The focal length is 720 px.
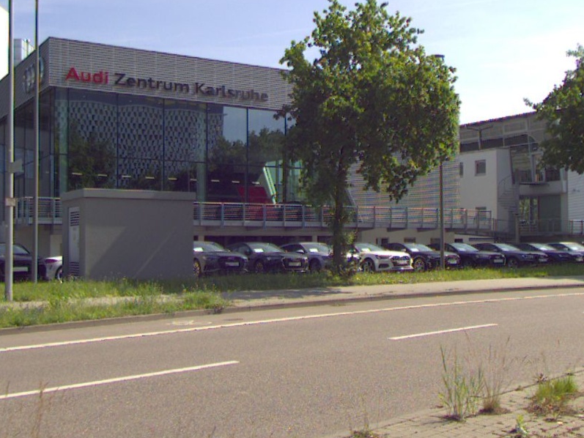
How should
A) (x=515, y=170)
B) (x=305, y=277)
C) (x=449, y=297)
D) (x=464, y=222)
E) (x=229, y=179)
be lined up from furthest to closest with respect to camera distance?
(x=515, y=170), (x=229, y=179), (x=464, y=222), (x=305, y=277), (x=449, y=297)

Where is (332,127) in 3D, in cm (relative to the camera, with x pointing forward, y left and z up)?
(2103, -113, 253)

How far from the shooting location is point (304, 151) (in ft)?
77.5

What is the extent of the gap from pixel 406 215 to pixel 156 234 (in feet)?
100

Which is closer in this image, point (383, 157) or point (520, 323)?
point (520, 323)

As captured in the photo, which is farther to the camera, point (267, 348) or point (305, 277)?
point (305, 277)

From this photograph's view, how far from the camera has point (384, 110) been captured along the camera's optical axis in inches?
844

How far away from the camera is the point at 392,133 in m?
21.3

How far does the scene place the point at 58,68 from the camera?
36.7 m

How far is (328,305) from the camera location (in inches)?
607

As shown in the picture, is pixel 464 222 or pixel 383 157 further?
pixel 464 222

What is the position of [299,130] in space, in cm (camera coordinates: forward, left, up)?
(2172, -19, 256)

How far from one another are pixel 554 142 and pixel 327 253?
15.6m

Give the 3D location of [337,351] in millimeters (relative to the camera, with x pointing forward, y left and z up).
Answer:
(8833, -535, -1544)

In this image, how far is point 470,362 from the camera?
8.12 metres

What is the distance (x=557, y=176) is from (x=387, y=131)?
4270 cm

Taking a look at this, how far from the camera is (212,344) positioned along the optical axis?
978 cm

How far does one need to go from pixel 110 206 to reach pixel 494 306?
11833 mm

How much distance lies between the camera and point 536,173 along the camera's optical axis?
60.9 m

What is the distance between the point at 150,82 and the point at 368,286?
2400 cm

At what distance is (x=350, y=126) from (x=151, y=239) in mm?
6957

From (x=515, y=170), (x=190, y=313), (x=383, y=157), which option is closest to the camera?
(x=190, y=313)

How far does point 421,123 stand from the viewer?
24115mm
